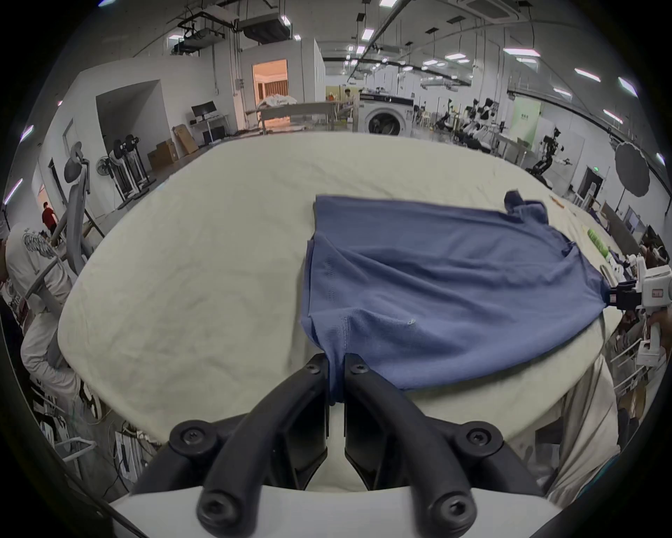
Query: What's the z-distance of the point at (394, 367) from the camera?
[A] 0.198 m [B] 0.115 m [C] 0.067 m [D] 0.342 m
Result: [B]
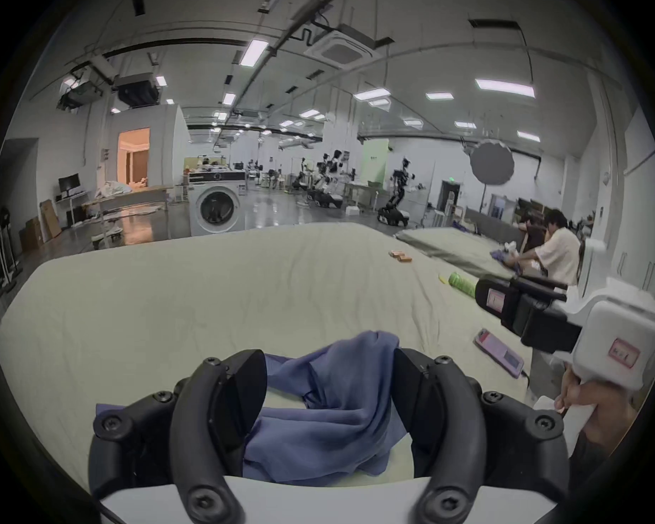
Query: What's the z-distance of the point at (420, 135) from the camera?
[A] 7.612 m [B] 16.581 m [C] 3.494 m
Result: [A]
